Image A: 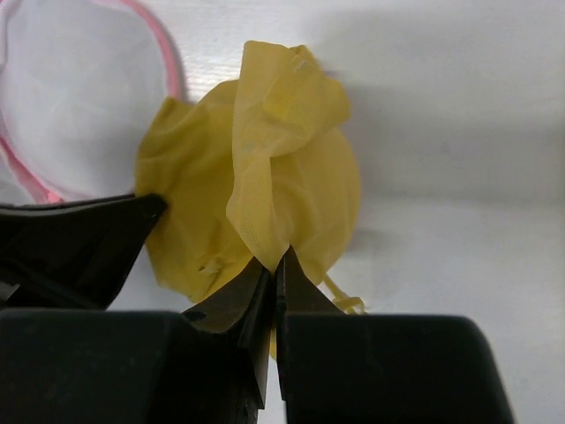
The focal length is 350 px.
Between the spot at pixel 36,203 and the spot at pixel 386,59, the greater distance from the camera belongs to the spot at pixel 36,203.
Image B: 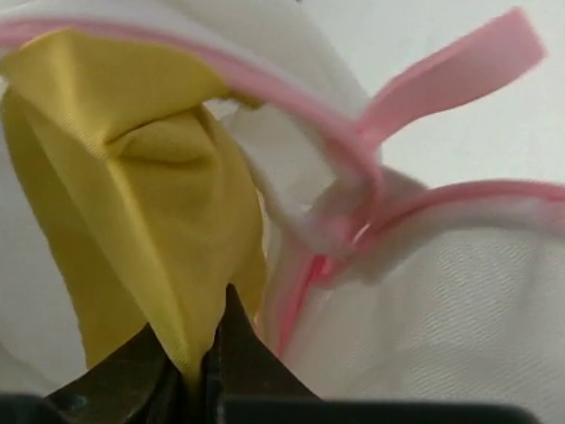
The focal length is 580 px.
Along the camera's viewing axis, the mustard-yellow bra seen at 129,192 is 104 mm out.
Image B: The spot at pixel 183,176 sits 114 mm from the camera.
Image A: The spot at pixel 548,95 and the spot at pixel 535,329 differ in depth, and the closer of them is the spot at pixel 548,95.
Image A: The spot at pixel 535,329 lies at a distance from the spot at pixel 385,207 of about 149 mm.
